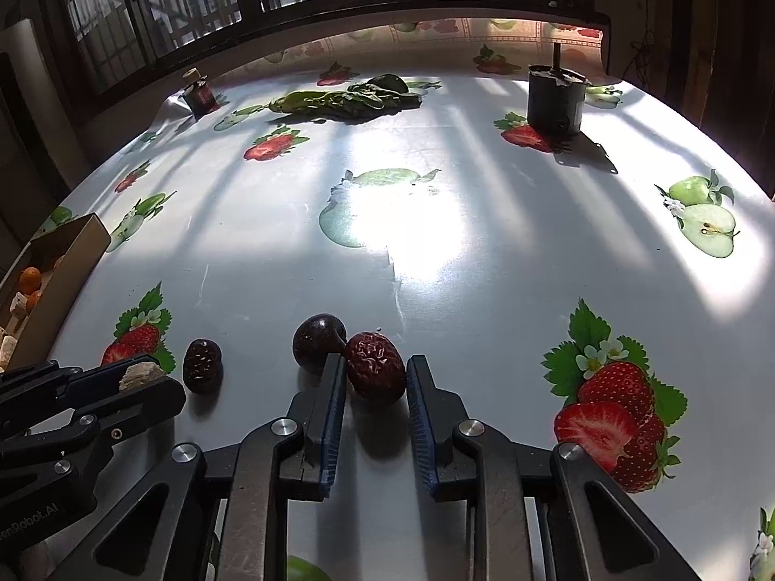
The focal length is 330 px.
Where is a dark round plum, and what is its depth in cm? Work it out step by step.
Location: (318, 339)
Edges: (296, 361), (341, 321)
Apparent span = sqrt((341 - 296)^2 + (361 - 321)^2) = 60 px
Actual span ≈ 2.6 cm
Distance from the camera = focal length * actual span / apparent span = 330 * 2.6 / 60 = 14.3 cm
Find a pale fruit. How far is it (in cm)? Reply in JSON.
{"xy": [141, 373], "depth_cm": 12.1}
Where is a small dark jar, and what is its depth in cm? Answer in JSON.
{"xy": [199, 93], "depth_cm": 51.4}
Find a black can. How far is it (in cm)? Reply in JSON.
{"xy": [556, 101], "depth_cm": 23.5}
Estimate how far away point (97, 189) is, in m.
0.40
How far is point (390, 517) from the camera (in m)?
0.10
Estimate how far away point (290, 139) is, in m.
0.32
